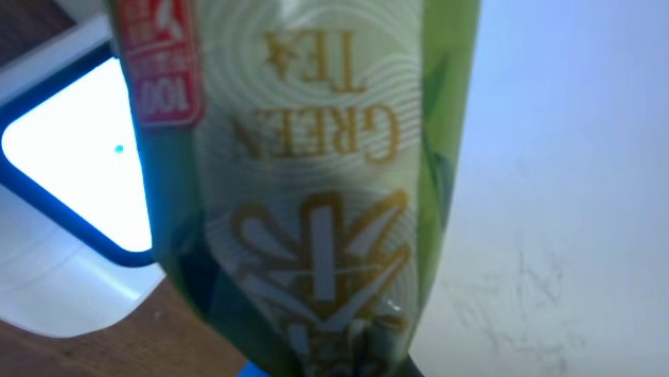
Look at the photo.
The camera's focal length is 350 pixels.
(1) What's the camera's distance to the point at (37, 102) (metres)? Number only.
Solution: 0.113
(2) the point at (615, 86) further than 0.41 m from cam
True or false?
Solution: False
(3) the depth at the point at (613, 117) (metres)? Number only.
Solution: 0.177
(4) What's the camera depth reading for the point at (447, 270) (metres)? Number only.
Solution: 0.302
